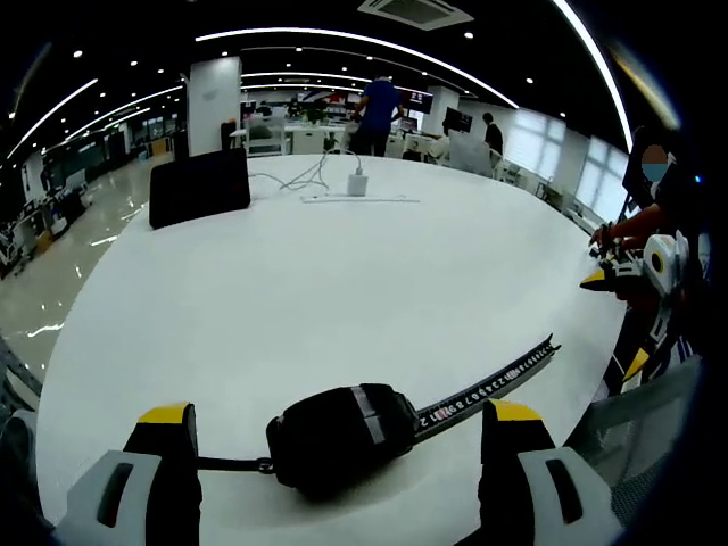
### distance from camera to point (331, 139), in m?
~2.762 metres.

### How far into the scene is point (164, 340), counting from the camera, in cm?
~19.5 centimetres.

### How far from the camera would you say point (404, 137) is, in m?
~3.383 metres.

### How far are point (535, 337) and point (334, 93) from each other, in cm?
~659.6 centimetres.

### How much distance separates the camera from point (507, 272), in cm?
~37.6 centimetres.

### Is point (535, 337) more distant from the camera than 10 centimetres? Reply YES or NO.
YES.

